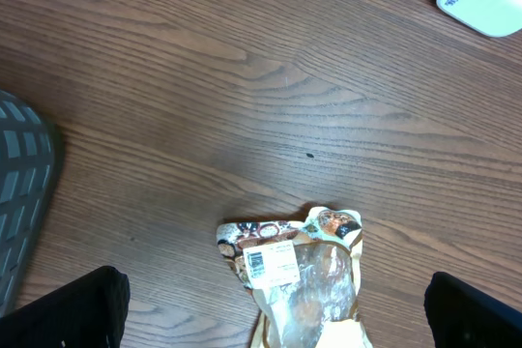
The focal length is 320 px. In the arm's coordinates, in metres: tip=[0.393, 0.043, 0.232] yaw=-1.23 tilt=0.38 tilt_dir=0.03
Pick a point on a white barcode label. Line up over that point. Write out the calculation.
White barcode label: pixel (270, 259)
Going straight down, the gripper lands at: (247, 184)
Gap right in the image ≈ 0.020 m
Gap up in the image ≈ -0.069 m
Image right, in the arm's axes = (cos(yaw), sin(yaw)) = (cos(-1.23), sin(-1.23)) = (0.334, -0.942)
Image up, in the arm's axes = (-sin(yaw), cos(yaw)) = (0.942, 0.334)
Move = gap right * image right + gap up * image up = 0.020 * (0.334, -0.942) + (-0.069) * (0.942, 0.334) = (-0.058, -0.042) m
Goal = tip + move = (0.393, 0.043) + (-0.058, -0.042) = (0.335, 0.001) m
Distance to move = sqrt((-0.058)^2 + (-0.042)^2) = 0.072 m
Already lined up (within 0.02 m)? 0.072 >= 0.02, so no
